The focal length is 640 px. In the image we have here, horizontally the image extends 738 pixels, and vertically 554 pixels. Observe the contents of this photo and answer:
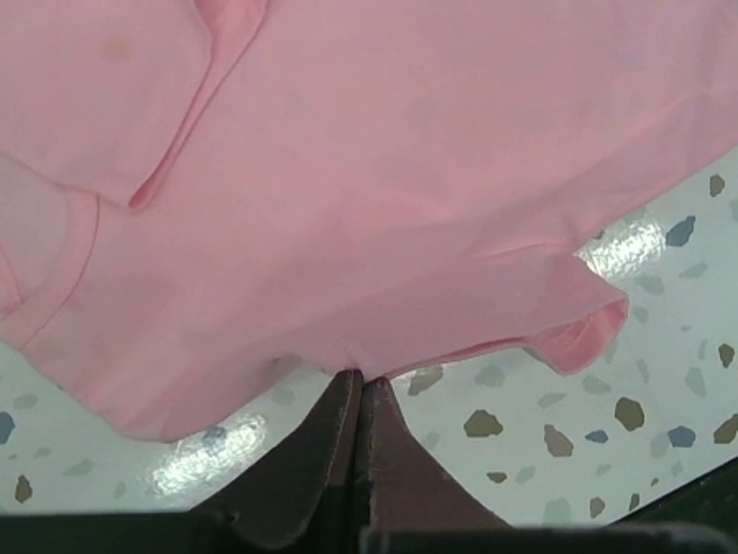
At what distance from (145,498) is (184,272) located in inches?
4.42

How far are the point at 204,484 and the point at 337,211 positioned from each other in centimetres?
14.8

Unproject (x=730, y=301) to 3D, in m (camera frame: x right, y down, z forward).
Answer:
(0.187, 0.013, 0.321)

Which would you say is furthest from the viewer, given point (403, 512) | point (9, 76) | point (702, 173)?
point (702, 173)

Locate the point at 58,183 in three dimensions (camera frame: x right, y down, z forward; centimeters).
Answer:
(-14.2, -4.3, 29.8)

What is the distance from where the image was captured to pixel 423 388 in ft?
1.037

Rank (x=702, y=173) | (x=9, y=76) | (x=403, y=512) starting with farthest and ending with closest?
(x=702, y=173), (x=9, y=76), (x=403, y=512)

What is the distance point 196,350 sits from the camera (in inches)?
12.17

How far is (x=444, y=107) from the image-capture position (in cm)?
30.6

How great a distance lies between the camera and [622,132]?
311mm

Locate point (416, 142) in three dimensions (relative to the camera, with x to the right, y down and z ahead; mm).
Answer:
(23, -64, 307)

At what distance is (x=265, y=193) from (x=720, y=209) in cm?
22.8

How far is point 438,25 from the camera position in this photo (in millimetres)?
303

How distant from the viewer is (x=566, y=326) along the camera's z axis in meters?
0.242

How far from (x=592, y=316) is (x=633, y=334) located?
0.092 meters

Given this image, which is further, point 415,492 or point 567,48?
point 567,48

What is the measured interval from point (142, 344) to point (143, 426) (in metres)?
0.040

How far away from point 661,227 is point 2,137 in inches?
12.46

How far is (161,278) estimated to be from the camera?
0.306 meters

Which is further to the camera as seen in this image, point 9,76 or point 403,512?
point 9,76

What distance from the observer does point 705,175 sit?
0.315m

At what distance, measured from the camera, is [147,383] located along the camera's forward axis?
30.9cm
